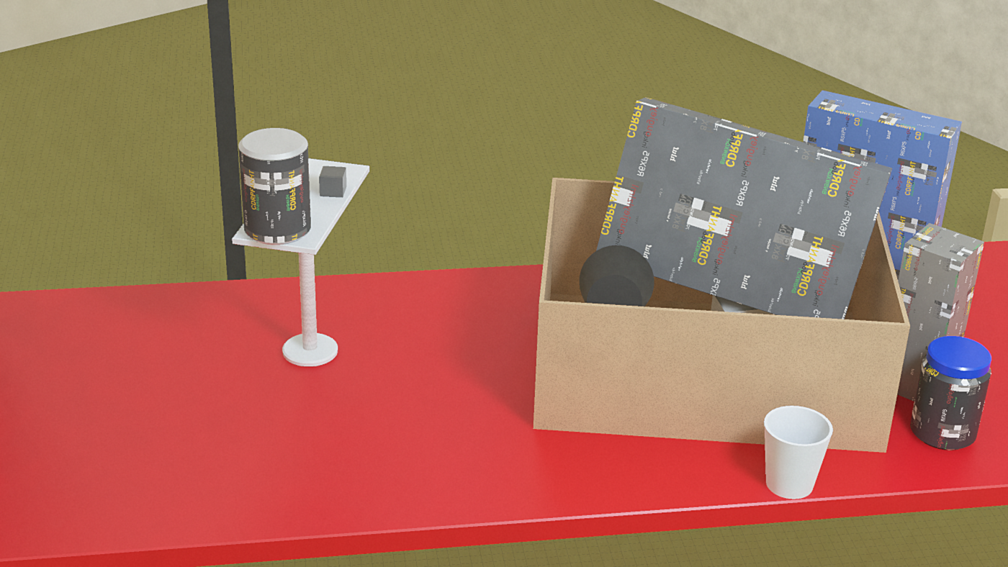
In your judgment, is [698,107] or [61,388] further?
[698,107]

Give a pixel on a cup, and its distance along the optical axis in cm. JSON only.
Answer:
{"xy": [794, 450], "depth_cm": 165.8}

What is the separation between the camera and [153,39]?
5.041 meters

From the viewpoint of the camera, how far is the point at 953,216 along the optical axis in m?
4.157

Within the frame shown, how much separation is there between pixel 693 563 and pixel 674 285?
1059 millimetres

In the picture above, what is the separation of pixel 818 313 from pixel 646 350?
0.799 feet

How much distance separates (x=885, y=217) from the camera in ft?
6.419

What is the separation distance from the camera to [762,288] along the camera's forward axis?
1.859 m

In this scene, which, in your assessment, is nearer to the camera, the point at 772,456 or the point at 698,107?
the point at 772,456

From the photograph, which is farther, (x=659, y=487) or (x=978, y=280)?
(x=978, y=280)

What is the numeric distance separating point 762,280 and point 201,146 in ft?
9.205

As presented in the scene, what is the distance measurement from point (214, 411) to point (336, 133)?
273.7cm

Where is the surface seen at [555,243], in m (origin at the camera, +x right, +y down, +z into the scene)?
(0.066, -0.051, 2.011)

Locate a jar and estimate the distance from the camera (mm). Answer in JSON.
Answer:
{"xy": [951, 393], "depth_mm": 1741}

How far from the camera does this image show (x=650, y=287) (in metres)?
1.864

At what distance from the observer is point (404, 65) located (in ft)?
16.137

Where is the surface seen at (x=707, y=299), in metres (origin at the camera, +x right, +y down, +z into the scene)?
(0.264, 0.021, 2.037)

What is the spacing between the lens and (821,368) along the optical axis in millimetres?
1728

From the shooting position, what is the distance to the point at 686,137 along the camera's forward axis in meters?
1.850
